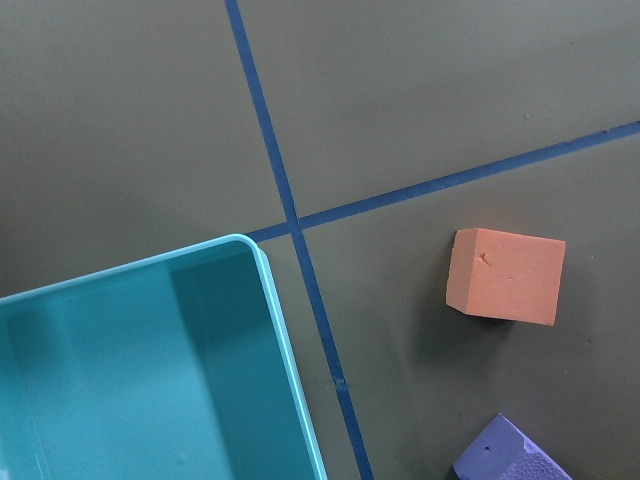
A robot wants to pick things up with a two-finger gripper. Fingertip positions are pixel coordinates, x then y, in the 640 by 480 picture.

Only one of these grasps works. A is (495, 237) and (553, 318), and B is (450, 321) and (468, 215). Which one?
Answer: B

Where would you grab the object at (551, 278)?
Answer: [[511, 331], [519, 222]]

